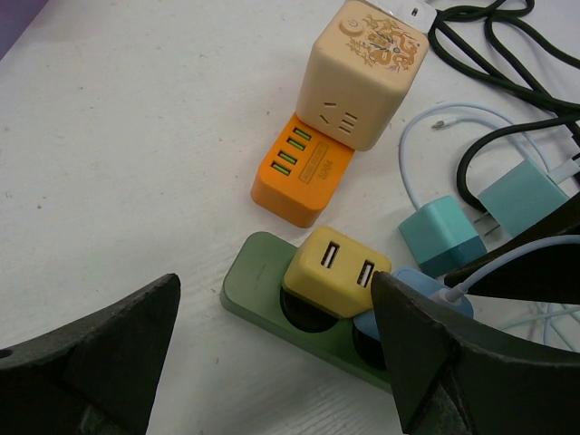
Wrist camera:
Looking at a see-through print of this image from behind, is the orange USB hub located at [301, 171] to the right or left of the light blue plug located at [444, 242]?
right

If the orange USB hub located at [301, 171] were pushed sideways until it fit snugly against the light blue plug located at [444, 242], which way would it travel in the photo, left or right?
right

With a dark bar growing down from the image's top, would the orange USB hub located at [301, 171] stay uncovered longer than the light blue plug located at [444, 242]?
no

